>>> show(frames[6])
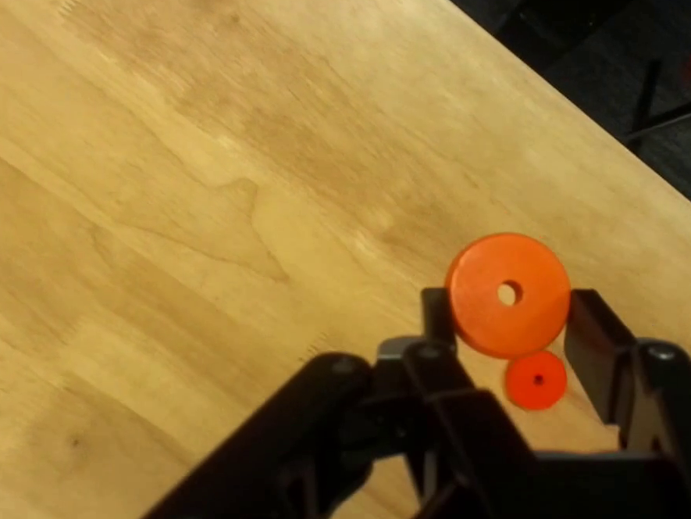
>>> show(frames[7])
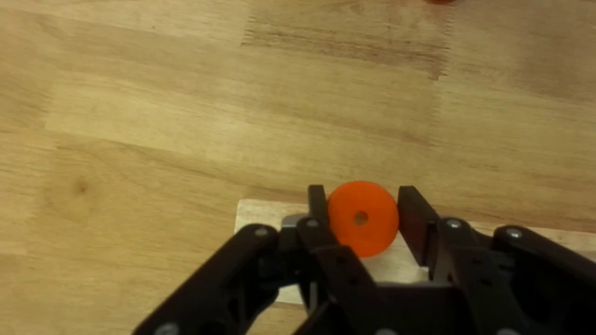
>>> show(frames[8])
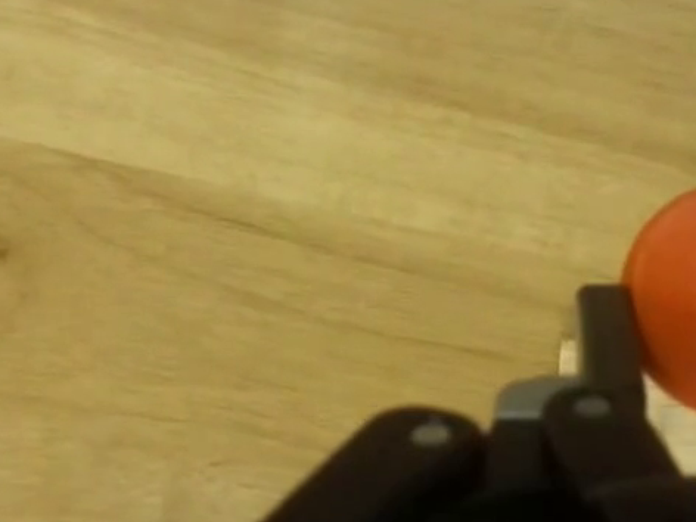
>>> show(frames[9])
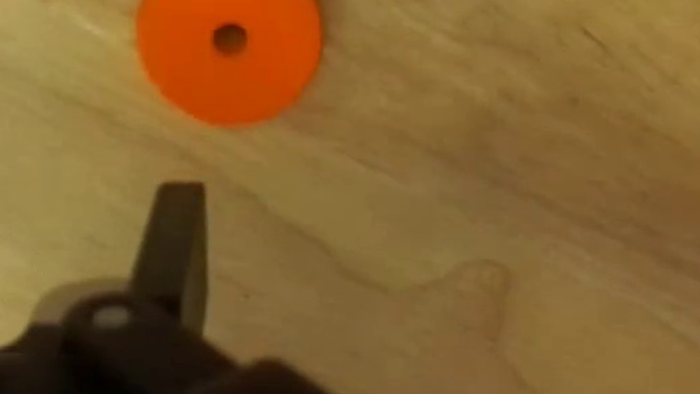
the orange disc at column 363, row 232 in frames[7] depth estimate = 0.166 m
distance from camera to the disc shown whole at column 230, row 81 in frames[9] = 0.194 m
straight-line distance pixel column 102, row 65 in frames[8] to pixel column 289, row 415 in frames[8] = 0.113 m
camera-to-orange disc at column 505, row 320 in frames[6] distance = 0.156 m
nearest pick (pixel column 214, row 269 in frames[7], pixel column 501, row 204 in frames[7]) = Pixel column 214, row 269 in frames[7]
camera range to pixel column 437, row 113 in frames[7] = 0.217 m
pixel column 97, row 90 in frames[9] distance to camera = 0.201 m
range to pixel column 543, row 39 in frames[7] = 0.227 m
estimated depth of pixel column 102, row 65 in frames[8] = 0.326 m
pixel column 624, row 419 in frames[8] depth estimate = 0.120 m
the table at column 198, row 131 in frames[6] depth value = 0.333 m
